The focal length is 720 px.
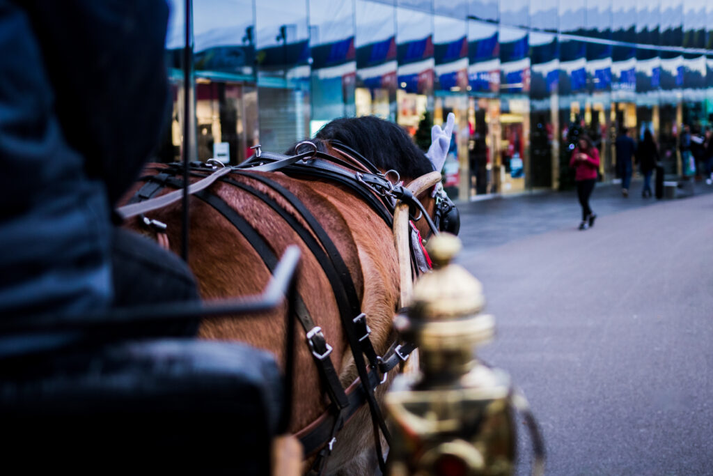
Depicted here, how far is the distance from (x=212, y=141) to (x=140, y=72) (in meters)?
12.6

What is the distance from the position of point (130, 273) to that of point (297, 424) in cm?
115

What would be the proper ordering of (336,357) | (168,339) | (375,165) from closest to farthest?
(168,339) → (336,357) → (375,165)

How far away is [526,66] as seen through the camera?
22.8 meters

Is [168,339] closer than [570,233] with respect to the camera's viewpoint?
Yes

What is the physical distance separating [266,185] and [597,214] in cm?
1499

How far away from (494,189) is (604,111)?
317 inches

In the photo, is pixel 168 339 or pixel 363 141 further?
pixel 363 141

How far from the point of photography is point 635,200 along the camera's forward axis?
1970 centimetres

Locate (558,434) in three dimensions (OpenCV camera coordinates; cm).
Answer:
(121, 117, 433)

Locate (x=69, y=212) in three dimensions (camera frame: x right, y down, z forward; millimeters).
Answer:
(-388, -35, 980)

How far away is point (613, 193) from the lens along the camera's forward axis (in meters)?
22.6

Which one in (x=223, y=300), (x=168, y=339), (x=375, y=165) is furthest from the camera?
(x=375, y=165)

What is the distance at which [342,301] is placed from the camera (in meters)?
2.38

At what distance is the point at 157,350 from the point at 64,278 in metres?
0.18

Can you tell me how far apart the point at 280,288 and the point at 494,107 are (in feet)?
70.4

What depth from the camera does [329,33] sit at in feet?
51.0

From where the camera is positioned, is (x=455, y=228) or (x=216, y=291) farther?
(x=455, y=228)

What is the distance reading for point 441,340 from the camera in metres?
0.93

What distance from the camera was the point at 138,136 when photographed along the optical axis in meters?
1.18

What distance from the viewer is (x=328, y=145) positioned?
3.60m

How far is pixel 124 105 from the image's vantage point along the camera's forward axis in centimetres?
111

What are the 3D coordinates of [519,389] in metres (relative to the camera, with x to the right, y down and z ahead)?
(1.15, 1.07, 5.11)
